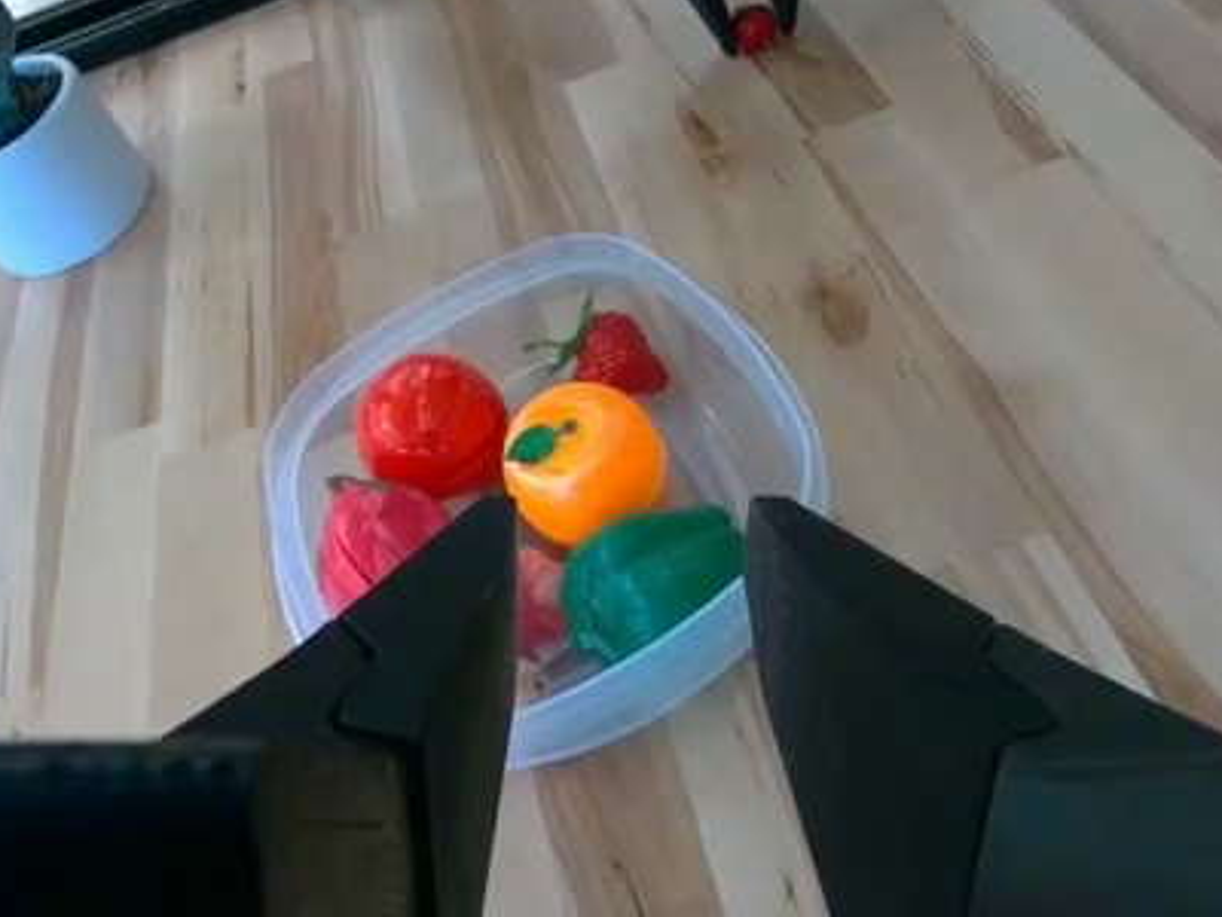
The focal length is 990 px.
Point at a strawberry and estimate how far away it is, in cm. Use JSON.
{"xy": [609, 353], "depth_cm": 36.0}
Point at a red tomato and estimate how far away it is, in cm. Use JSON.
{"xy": [435, 408], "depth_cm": 32.7}
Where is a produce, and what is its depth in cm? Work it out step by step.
Pixel: (585, 441)
Edge pixels: (547, 390), (613, 521)
Apparent size = sqrt((613 - 547)**2 + (521 - 390)**2) = 147 px
Physical size ~ 4.5 cm
Depth = focal length * physical size / apparent size = 990 * 4.5 / 147 = 30.3 cm
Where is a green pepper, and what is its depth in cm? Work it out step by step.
Pixel: (658, 563)
Edge pixels: (573, 622), (728, 519)
Apparent size = sqrt((728 - 573)**2 + (622 - 519)**2) = 186 px
Physical size ~ 5.3 cm
Depth = focal length * physical size / apparent size = 990 * 5.3 / 186 = 28.2 cm
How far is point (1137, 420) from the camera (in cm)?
31.7
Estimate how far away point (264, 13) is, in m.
0.642
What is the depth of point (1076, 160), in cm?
38.9
